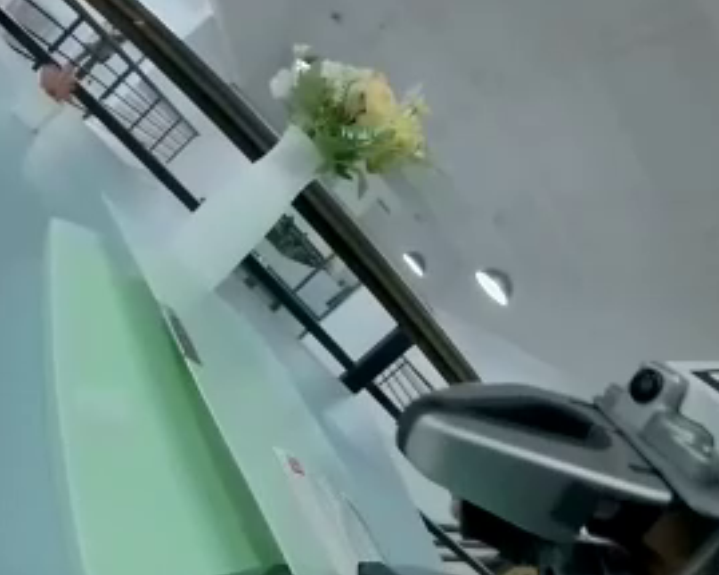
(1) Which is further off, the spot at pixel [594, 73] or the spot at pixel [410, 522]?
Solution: Of the spot at pixel [594, 73] and the spot at pixel [410, 522], the one sitting further away is the spot at pixel [594, 73].
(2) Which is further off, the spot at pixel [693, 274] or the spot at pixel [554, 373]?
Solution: Of the spot at pixel [693, 274] and the spot at pixel [554, 373], the one sitting further away is the spot at pixel [554, 373].
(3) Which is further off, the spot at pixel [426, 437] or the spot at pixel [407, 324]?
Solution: Of the spot at pixel [426, 437] and the spot at pixel [407, 324], the one sitting further away is the spot at pixel [407, 324].
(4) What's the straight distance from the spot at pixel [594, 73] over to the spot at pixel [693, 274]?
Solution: Going straight from the spot at pixel [594, 73] to the spot at pixel [693, 274] covers 1.72 meters.
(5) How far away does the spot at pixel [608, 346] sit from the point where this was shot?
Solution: By my estimate, the spot at pixel [608, 346] is 3.97 meters from the camera.
